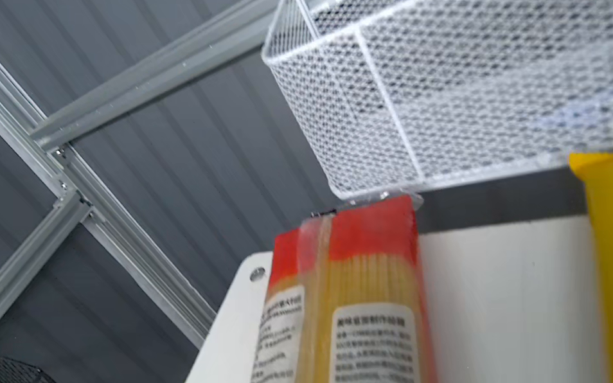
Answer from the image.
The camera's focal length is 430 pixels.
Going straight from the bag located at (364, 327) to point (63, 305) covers 516 mm.
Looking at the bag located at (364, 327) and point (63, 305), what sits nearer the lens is the bag located at (364, 327).
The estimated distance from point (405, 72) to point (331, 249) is 91 mm.
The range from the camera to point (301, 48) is 235 mm.
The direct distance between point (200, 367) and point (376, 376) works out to 128 mm.
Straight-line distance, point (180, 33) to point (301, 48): 215 mm.
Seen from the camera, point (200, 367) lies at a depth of 252 mm.
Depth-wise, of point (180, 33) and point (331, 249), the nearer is point (331, 249).
